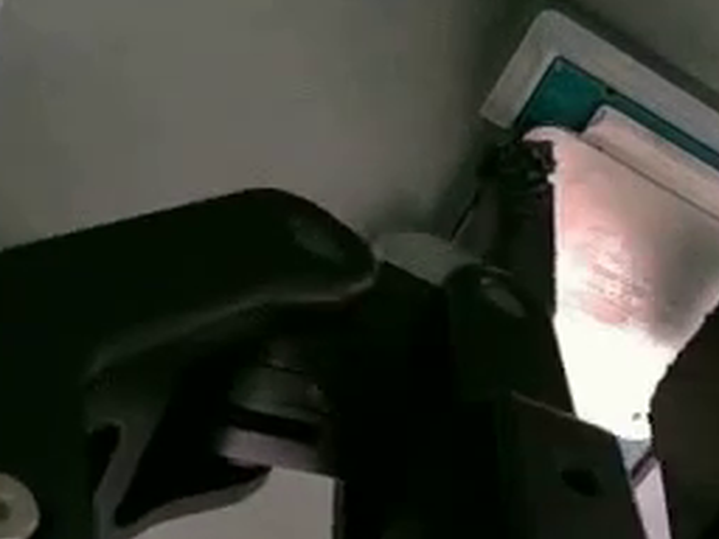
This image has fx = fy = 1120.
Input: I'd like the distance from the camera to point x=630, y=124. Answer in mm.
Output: 154 mm.
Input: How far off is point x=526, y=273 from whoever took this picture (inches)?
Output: 5.3 in.
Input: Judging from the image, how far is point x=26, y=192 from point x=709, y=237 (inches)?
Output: 4.2 in.
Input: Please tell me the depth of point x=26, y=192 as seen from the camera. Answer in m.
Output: 0.189 m.
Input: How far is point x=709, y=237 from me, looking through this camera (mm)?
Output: 155 mm.
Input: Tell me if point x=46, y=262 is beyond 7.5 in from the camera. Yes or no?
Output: No.
